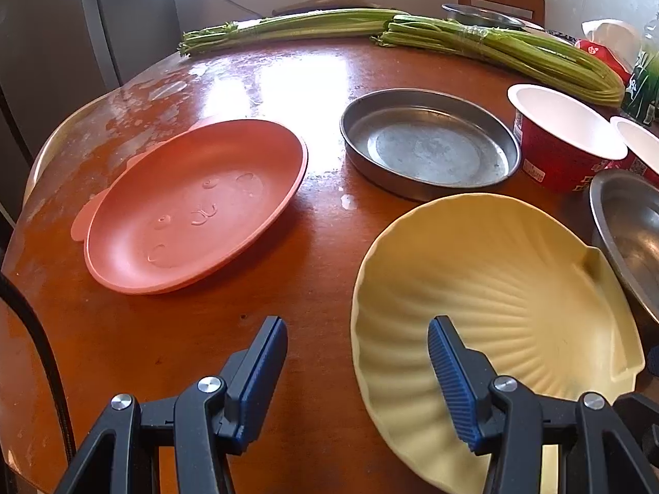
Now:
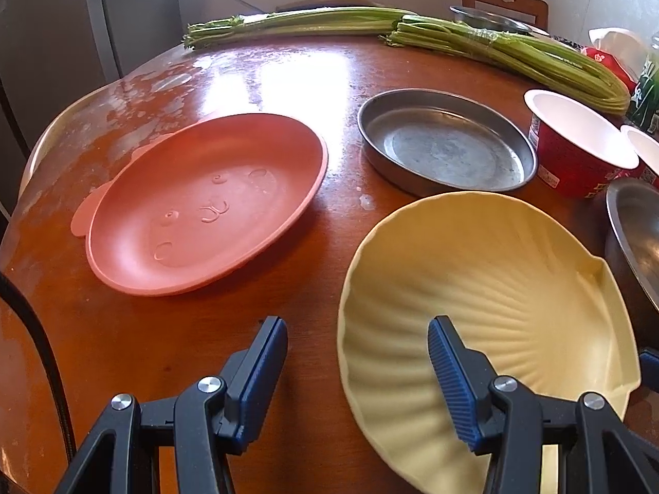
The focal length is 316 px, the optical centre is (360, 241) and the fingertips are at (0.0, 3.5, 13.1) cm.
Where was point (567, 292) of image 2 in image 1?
[565, 287]
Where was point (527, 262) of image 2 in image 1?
[524, 261]
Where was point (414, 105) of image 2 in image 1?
[399, 105]
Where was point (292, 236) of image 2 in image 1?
[273, 235]
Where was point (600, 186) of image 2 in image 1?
[588, 179]
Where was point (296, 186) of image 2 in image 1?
[278, 188]
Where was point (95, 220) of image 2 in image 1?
[93, 226]
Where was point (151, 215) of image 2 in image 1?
[145, 220]
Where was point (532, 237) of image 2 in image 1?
[527, 235]
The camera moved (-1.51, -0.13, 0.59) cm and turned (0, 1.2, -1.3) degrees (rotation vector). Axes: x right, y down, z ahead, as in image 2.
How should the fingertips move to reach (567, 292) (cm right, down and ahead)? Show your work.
Same point in image 1: (565, 287)
Lens distortion: too large to triangulate
Depth by eye ≈ 14.1 cm
Right of the camera ≈ 11.0 cm
Down from the camera ≈ 2.7 cm
Offset = (right, down, depth) - fingertips = (11.0, 2.7, 14.1) - (0.0, 3.5, 13.1) = (11.0, -0.8, 1.0) cm
If I closed now, would that point be between the fingertips? no
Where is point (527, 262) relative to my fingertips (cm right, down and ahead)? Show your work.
Same point in image 1: (524, 261)
Lens distortion: too large to triangulate
Depth by eye ≈ 15.1 cm
Right of the camera ≈ 8.9 cm
Down from the camera ≈ 1.1 cm
Offset = (right, down, depth) - fingertips = (8.9, 1.1, 15.1) - (0.0, 3.5, 13.1) = (8.9, -2.4, 2.0) cm
If I closed now, would that point be between the fingertips? no
